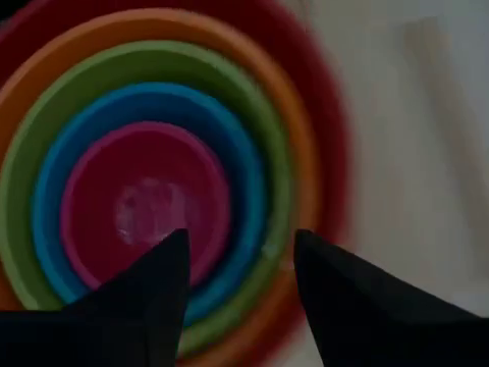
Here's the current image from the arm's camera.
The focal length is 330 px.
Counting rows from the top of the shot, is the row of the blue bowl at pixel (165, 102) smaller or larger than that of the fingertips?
smaller

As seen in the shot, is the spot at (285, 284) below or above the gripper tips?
below

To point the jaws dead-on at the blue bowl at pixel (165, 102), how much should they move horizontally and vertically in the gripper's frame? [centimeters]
4 centimeters left, 3 centimeters up

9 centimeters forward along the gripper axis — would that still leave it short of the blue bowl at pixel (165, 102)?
yes

